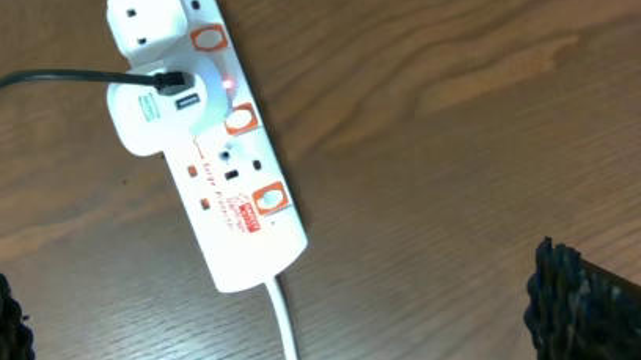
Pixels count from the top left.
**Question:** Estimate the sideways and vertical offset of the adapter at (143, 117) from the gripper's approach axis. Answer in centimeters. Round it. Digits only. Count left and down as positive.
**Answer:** (+7, +4)

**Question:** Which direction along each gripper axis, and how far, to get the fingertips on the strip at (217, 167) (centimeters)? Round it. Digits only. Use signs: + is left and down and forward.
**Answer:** (+3, +9, +21)

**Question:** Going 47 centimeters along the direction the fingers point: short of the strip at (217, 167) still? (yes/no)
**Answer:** no

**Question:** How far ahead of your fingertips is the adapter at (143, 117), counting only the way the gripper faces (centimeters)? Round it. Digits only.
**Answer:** 19

